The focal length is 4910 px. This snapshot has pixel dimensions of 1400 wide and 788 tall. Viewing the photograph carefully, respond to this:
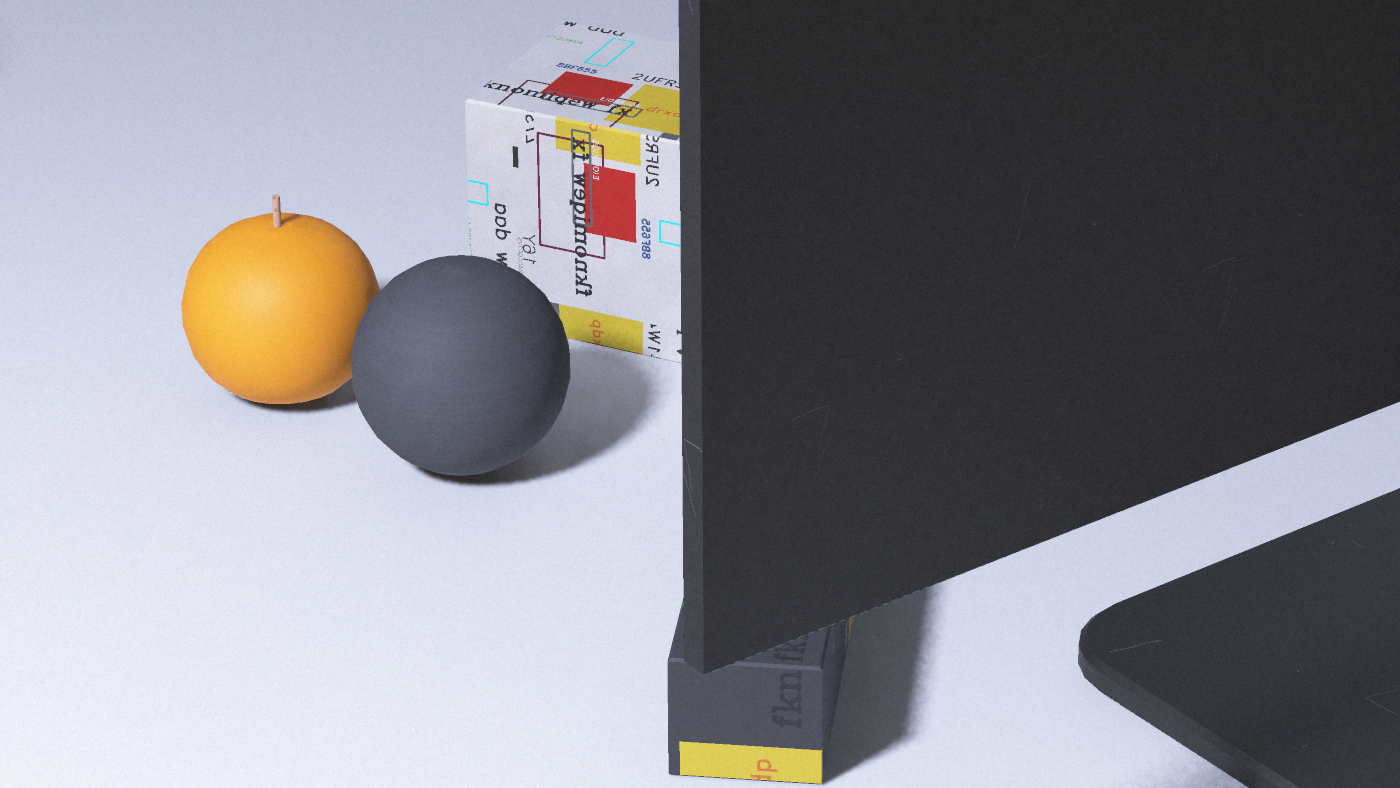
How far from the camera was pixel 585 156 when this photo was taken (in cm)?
152.7

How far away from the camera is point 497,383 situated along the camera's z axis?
144.5cm

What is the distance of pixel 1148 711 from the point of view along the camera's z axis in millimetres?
1353

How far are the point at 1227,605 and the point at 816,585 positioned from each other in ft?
0.779

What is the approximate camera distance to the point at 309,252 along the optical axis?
1.497m

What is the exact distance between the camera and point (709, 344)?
1138 mm

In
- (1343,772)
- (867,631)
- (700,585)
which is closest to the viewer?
(700,585)

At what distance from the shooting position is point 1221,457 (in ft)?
4.144

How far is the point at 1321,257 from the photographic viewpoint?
1.257m

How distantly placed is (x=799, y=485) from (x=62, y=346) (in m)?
0.448

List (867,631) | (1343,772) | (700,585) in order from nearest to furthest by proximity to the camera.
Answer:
(700,585), (1343,772), (867,631)

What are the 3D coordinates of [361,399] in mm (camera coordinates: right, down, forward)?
(-101, 2, 1464)

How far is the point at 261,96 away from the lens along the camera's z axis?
67.88 inches

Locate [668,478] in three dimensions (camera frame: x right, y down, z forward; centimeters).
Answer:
(-0.9, 2.5, 148.1)

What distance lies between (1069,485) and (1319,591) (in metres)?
0.191

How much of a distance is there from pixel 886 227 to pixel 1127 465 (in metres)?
0.121

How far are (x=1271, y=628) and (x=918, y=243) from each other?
0.263 meters

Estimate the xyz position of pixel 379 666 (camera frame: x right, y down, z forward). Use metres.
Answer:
(-0.090, 0.077, 1.387)

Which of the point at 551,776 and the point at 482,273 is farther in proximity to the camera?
the point at 482,273

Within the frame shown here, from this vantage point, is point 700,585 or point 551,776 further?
point 551,776

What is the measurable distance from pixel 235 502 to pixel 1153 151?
37.7 cm

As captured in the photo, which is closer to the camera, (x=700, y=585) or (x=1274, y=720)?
(x=700, y=585)

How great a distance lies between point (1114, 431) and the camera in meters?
1.234
